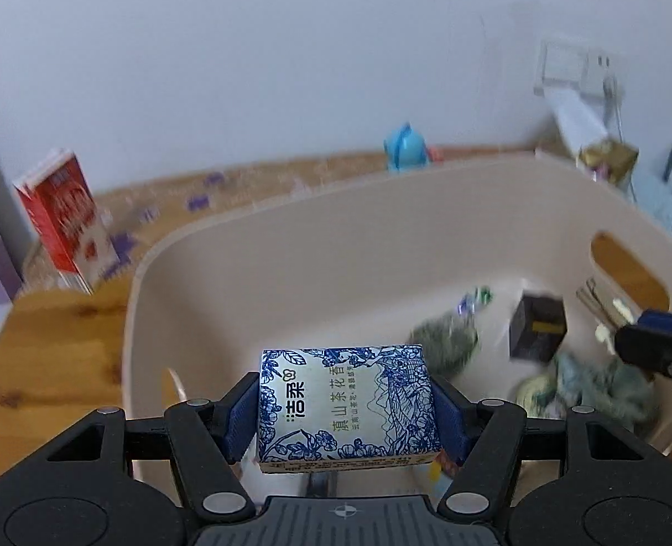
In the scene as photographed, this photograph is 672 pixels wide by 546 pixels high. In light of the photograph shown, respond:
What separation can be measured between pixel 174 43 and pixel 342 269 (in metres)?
0.36

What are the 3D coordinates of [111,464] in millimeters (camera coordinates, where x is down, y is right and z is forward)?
(37, -45, 66)

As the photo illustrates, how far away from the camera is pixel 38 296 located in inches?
14.43

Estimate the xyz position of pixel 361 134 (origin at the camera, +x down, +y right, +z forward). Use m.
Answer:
(-0.185, 0.034, 0.528)

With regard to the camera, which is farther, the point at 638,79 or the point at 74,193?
the point at 638,79

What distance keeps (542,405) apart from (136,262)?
38.8 centimetres

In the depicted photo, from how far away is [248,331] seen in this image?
28.1cm

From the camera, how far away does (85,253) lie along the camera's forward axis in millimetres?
351

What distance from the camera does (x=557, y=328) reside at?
25.0 centimetres

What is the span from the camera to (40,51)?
0.37 m

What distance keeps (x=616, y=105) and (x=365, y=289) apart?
55.8 cm

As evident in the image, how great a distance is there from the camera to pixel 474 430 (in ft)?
0.33

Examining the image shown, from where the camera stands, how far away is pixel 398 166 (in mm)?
448

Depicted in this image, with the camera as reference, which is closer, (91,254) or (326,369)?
(326,369)

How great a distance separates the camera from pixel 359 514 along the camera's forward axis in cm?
5.8

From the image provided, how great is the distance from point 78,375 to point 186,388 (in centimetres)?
16.0

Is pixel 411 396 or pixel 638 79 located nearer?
pixel 411 396
